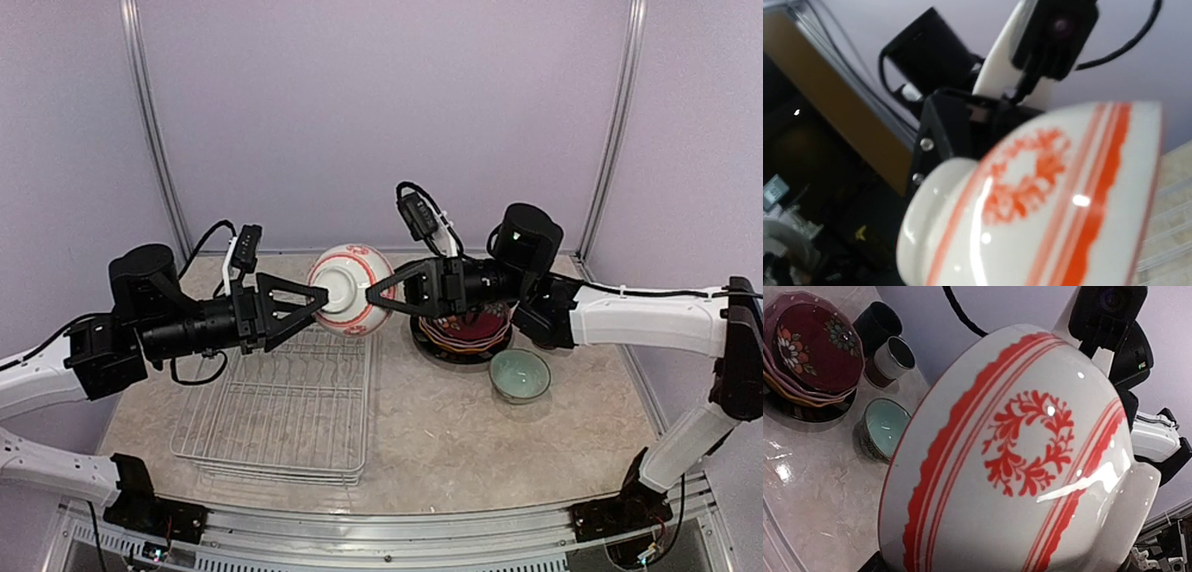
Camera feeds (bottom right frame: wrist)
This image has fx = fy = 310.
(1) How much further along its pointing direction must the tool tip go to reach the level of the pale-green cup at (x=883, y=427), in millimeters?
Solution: Approx. 380 millimeters.
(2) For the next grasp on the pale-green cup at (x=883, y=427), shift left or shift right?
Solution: Left.
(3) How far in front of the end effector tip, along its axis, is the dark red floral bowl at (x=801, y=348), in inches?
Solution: Approx. 13.0 inches.
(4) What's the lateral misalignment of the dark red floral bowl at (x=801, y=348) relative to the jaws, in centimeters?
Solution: Left 27.7 centimeters.
